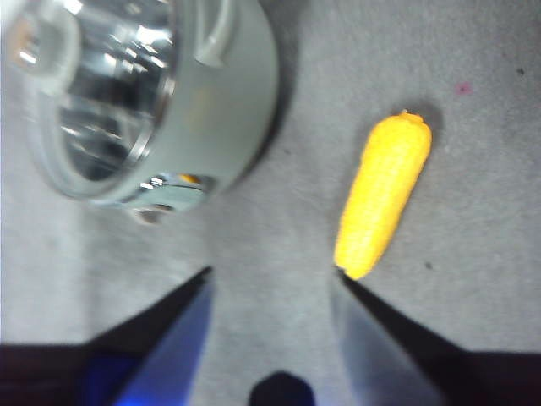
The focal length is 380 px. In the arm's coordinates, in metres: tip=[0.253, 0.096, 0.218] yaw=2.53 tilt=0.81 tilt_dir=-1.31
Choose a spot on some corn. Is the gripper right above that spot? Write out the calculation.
Corn: pixel (397, 148)
Spot straight below the gripper: (451, 269)
Error right in the image ≈ -0.023 m
Error up in the image ≈ 0.087 m
Image right, in the arm's axes = (cos(yaw), sin(yaw)) = (cos(2.53), sin(2.53)) = (-0.819, 0.574)
Image up, in the arm's axes = (-sin(yaw), cos(yaw)) = (-0.574, -0.819)
Move = error right × image right + error up × image up = -0.023 × (-0.819, 0.574) + 0.087 × (-0.574, -0.819) = (-0.031, -0.084) m
New position = tip + move = (0.253, 0.096) + (-0.031, -0.084) = (0.222, 0.012) m
Distance to move = √((-0.031)² + (-0.084)²) = 0.090 m
Lined up (within 0.02 m)? 0.090 ≥ 0.02, so no
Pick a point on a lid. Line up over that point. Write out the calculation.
Lid: pixel (113, 103)
Spot straight below the gripper: (451, 269)
Error right in the image ≈ -0.297 m
Error up in the image ≈ 0.161 m
Image right, in the arm's axes = (cos(yaw), sin(yaw)) = (cos(2.53), sin(2.53)) = (-0.819, 0.574)
Image up, in the arm's axes = (-sin(yaw), cos(yaw)) = (-0.574, -0.819)
Move = error right × image right + error up × image up = -0.297 × (-0.819, 0.574) + 0.161 × (-0.574, -0.819) = (0.151, -0.302) m
New position = tip + move = (0.253, 0.096) + (0.151, -0.302) = (0.404, -0.206) m
Distance to move = √(0.151² + (-0.302)²) = 0.338 m
Lined up before the move (within 0.02 m)? 0.338 ≥ 0.02, so no
